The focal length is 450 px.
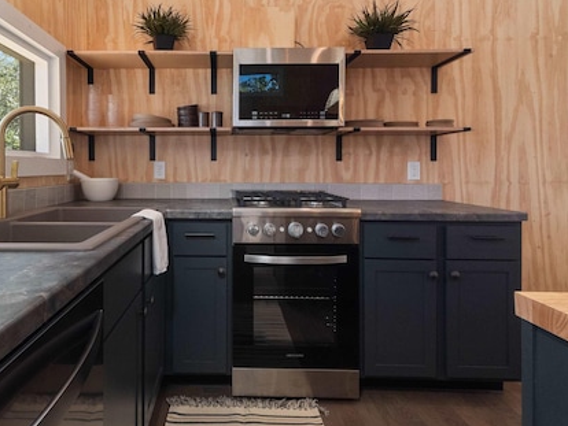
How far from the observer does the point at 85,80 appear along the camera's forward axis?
109 inches

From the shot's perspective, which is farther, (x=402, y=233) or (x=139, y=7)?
(x=139, y=7)

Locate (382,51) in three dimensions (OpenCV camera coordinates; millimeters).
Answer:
(541, -901, 2528)

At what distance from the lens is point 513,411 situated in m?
2.10

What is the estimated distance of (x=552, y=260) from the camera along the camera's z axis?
2903mm

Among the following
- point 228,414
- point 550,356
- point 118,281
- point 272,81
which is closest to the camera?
point 550,356

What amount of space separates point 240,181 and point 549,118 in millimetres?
1961

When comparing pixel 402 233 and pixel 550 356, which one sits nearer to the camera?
pixel 550 356

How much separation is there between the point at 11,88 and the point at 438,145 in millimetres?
2406

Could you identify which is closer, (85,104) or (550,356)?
(550,356)

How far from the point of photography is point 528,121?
287 cm

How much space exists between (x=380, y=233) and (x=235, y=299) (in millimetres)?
763

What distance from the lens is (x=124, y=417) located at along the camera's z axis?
127cm

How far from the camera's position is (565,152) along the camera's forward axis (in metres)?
2.88

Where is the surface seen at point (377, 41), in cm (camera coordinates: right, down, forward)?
(53, -97, 258)

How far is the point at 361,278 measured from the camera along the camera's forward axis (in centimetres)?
219

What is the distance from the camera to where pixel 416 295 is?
2198 mm

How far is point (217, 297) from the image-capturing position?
2.16 m

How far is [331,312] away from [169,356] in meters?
0.81

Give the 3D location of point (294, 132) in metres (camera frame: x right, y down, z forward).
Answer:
(0.06, -0.48, 2.68)

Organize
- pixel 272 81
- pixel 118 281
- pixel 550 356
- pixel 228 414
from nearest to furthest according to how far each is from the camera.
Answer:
pixel 550 356
pixel 118 281
pixel 228 414
pixel 272 81

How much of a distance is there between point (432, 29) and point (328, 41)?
0.66m

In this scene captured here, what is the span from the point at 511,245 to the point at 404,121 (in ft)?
3.33
